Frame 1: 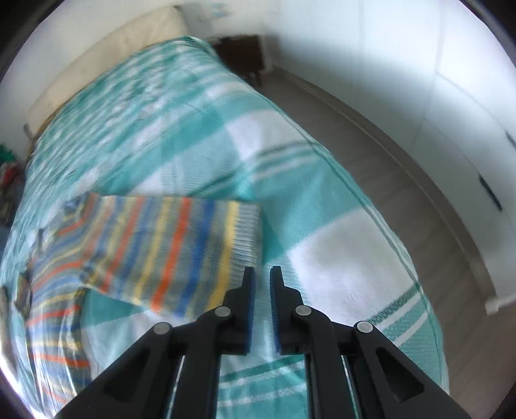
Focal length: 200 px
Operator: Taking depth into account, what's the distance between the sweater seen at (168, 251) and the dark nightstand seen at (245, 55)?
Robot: 57.9 inches
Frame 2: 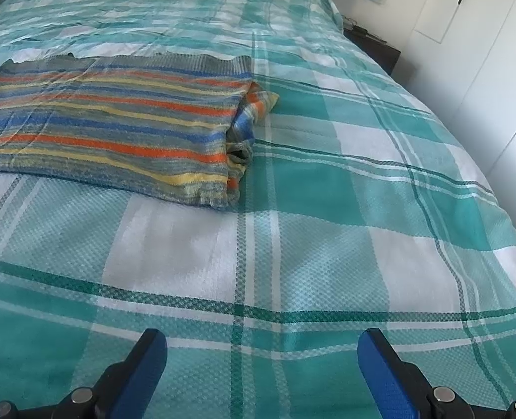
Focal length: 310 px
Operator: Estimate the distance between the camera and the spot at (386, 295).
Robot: 7.1 inches
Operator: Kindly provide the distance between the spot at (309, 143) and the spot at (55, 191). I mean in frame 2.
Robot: 9.0 inches
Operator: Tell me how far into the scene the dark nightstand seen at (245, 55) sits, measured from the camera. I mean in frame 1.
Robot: 40.5 inches
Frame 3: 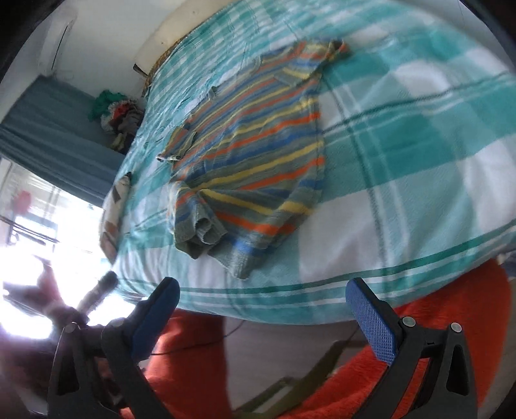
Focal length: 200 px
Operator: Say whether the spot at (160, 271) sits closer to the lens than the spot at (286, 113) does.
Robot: no
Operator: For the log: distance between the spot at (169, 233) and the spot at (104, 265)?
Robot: 27.9 inches
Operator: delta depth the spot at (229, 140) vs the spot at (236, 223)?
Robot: 3.0 inches
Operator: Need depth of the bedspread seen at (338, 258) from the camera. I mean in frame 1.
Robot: 5.2 inches
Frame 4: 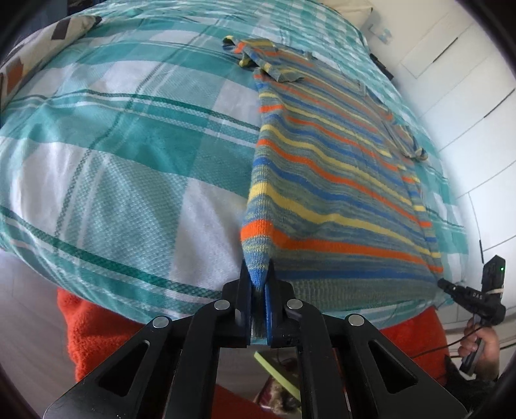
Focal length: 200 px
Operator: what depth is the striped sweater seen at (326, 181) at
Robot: 7.6 inches
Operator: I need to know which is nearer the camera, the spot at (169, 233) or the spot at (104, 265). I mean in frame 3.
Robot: the spot at (169, 233)
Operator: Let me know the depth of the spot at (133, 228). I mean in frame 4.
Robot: 4.4 inches
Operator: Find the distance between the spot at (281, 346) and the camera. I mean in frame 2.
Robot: 5.6 inches
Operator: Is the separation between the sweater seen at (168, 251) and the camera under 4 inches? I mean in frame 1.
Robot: no
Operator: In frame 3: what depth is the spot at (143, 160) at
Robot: 27.7 inches
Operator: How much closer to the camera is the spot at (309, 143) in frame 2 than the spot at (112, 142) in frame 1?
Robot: 2.5 inches
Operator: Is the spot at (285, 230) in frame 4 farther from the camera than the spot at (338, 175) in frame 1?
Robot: no
